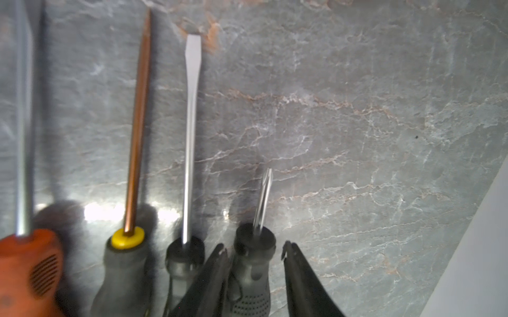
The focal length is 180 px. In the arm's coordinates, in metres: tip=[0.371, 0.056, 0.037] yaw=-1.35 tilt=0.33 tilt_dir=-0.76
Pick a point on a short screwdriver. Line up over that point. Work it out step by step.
Short screwdriver: at (251, 271)
Where the gripper would land: (254, 252)
Gap right in the image ≈ -0.002 m
Gap up in the image ≈ -0.010 m
Image right, in the arm's axes = (cos(yaw), sin(yaw)) = (cos(-1.35), sin(-1.35)) = (0.219, -0.976)
Image up, in the arm's axes = (-sin(yaw), cos(yaw)) = (0.976, 0.219)
Move = gap right × image right + gap up × image up = -0.002 × (0.219, -0.976) + (-0.010) × (0.976, 0.219) = (-0.010, 0.000) m
Goal = tip + move = (0.371, 0.056) + (-0.010, 0.000) = (0.361, 0.056) m
Length of the move = √((-0.010)² + 0.000²) = 0.010 m
Lined up before the move (within 0.02 m)? 0.010 < 0.02, so yes
